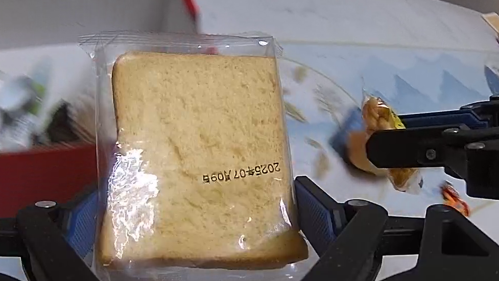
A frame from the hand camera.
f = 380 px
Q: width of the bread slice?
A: 6.7 cm
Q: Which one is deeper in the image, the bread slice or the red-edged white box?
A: the red-edged white box
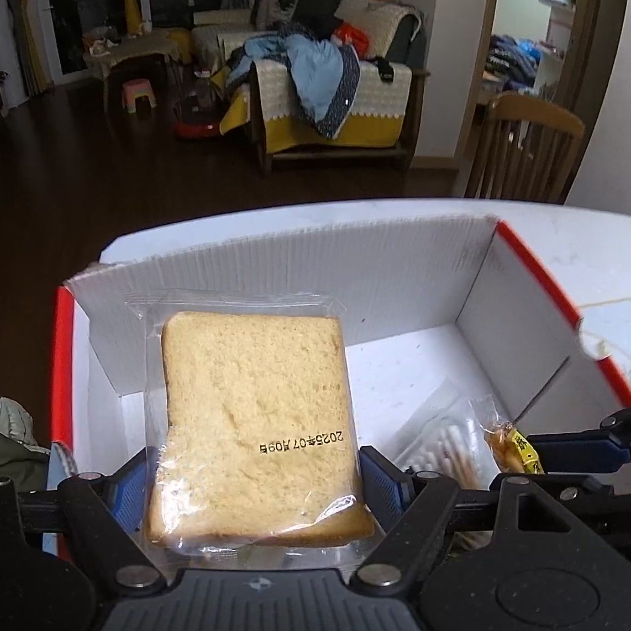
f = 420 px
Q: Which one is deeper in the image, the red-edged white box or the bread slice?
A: the red-edged white box
